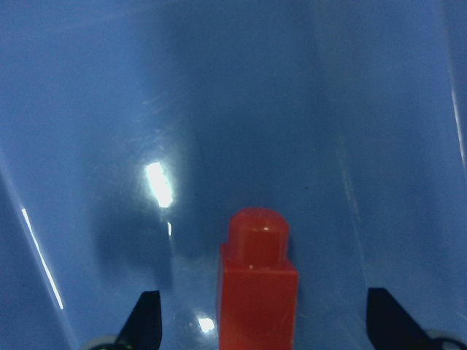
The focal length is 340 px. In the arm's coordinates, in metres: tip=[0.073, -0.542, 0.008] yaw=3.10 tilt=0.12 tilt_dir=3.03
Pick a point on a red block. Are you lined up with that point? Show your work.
Red block: pixel (258, 281)
Spot straight below the gripper: (261, 297)
Gap right in the image ≈ -0.005 m
Gap up in the image ≈ 0.017 m
Image right, in the arm's axes = (cos(yaw), sin(yaw)) = (cos(3.10), sin(3.10)) = (-0.999, 0.042)
Image up, in the arm's axes = (-sin(yaw), cos(yaw)) = (-0.042, -0.999)
Move = gap right · image right + gap up · image up = -0.005 · (-0.999, 0.042) + 0.017 · (-0.042, -0.999) = (0.004, -0.017) m
Goal = tip + move = (0.073, -0.542) + (0.004, -0.017) = (0.077, -0.559) m
Distance to move = √(0.004² + (-0.017)²) = 0.017 m
Lined up (within 0.02 m)? 0.017 < 0.02, so yes
